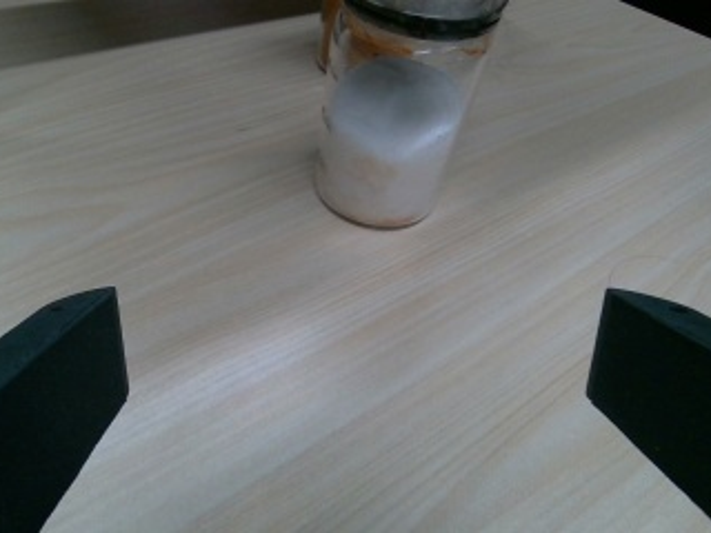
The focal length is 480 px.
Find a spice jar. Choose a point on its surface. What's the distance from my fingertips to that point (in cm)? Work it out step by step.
Where the fingertips would meet: at (354, 298), depth ≈ 11.4 cm
Spice jar: at (409, 45), depth ≈ 22.2 cm
Forward = object depth - fingertip depth = 22.2 - 11.4 = 10.8 cm
Right of the fingertips ≈ 3.5 cm
Down from the fingertips ≈ -11.0 cm
Straight-line distance = √(forward² + right² + down²) = √(10.8² + 3.5² + (-11.0)²) = 15.8 cm
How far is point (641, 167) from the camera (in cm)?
35.4
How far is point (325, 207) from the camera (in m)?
0.29
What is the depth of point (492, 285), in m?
0.26
